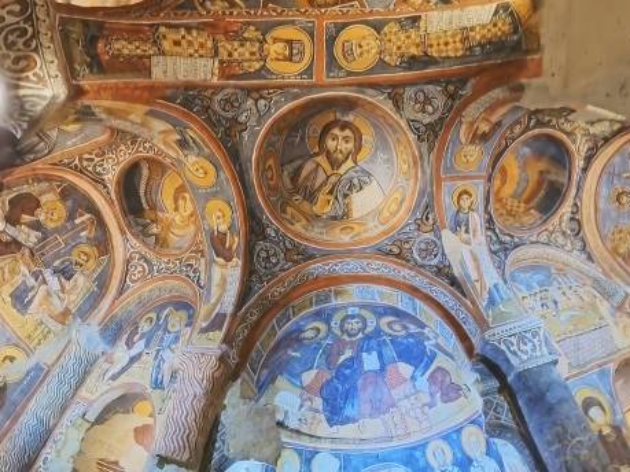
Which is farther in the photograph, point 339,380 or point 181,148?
point 339,380

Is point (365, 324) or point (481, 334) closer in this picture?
point (481, 334)

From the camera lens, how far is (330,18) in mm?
8580

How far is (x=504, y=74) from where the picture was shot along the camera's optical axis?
8.39m

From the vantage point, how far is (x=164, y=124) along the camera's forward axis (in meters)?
8.97

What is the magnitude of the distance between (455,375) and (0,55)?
23.2 feet

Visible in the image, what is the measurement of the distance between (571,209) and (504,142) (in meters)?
1.12

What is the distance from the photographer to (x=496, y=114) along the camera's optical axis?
8.80m

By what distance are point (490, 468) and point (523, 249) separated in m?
3.24

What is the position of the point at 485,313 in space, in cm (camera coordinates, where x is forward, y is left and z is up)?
(873, -187, -85)

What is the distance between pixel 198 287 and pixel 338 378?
100 inches

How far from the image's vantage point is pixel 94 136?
9.40 m

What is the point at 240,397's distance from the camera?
9.43 m

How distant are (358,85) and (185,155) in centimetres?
213

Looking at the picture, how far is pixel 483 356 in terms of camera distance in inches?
342

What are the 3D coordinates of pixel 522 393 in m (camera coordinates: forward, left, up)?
(8.23, -2.15, -1.63)

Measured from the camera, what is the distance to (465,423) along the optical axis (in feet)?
35.4

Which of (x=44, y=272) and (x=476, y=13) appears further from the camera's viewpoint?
(x=44, y=272)

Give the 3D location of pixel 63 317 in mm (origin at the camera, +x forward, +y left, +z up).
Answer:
(10149, 3118, -1015)

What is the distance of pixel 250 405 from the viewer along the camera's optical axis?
9.44 metres

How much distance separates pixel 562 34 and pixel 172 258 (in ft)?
23.7
